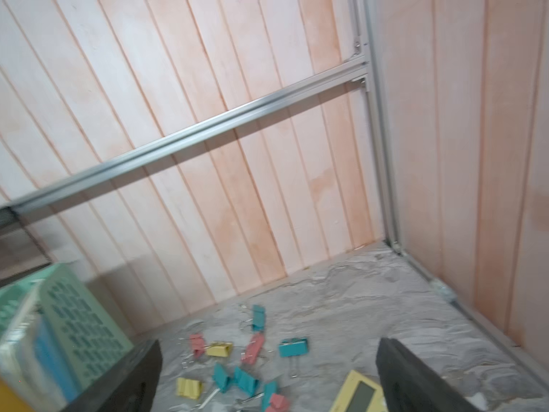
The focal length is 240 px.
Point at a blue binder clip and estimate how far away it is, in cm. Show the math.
Pixel: (247, 384)
Edges: (234, 375), (255, 390)
Size in pixels = sqrt((255 - 234)**2 + (390 - 375)**2) = 26 px
Actual size ~ 4.6 cm
Depth = focal length * actual size / size in pixels = 240 * 4.6 / 26 = 42.5 cm
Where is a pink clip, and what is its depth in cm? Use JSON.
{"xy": [254, 346], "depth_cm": 45.7}
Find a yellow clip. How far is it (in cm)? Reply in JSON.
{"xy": [189, 388], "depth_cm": 43.1}
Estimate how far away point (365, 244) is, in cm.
60.6
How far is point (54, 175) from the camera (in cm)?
49.7
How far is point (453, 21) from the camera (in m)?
0.29
